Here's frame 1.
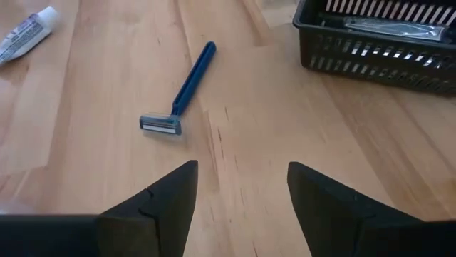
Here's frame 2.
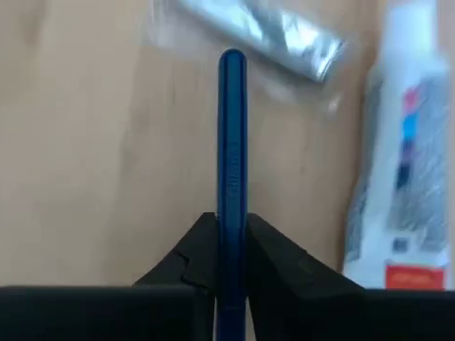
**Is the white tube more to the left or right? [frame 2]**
right

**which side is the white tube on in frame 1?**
left

